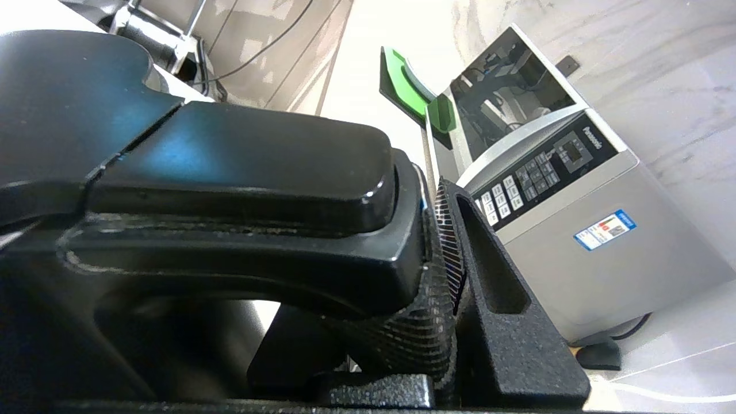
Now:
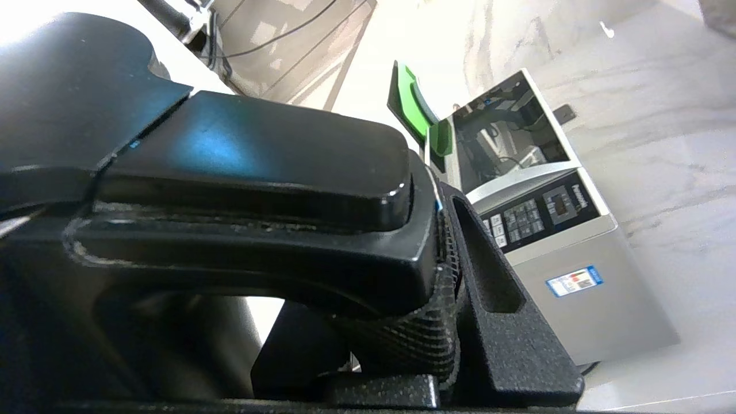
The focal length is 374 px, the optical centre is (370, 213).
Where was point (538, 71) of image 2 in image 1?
[533, 29]
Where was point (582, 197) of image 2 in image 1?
[595, 138]
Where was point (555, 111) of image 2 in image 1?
[558, 65]
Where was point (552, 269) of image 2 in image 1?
[578, 221]
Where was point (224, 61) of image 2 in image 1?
[217, 84]
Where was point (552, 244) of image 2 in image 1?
[571, 194]
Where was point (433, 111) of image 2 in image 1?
[429, 89]
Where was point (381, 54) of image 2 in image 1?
[366, 43]
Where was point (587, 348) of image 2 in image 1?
[632, 299]
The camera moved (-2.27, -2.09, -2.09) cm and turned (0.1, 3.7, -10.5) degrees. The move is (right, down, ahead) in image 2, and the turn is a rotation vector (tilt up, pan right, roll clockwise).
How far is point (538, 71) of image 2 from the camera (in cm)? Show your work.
Match in image 1: (533, 29)
Lens distortion: small
Without the rotation = (533, 29) rotated by (-0.1, -3.7, 10.5) degrees = (535, 65)
Disparity in y = 65 − 71 = -6 px, too small to triangulate
Estimated depth ≈ 151.4 cm
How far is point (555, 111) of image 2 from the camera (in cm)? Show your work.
Match in image 1: (558, 65)
Lens distortion: small
Without the rotation = (558, 65) rotated by (-0.1, -3.7, 10.5) degrees = (551, 104)
Disparity in y = 104 − 111 = -7 px, too small to triangulate
Estimated depth ≈ 124.2 cm
